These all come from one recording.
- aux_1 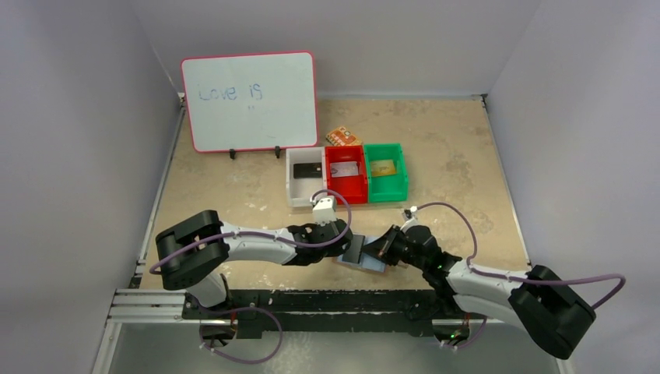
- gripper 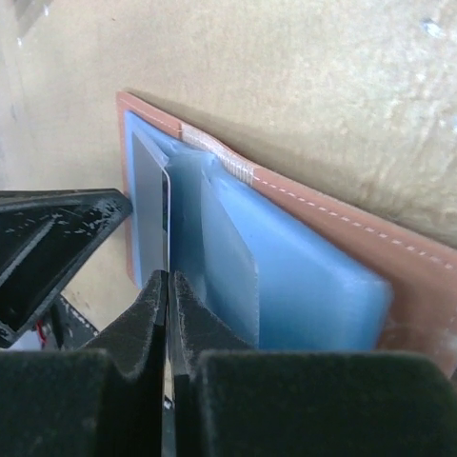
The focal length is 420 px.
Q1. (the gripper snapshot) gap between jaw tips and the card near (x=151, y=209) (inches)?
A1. Approximately 1.3 inches.

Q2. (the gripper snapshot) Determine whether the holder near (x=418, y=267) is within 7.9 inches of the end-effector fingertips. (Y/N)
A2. Y.

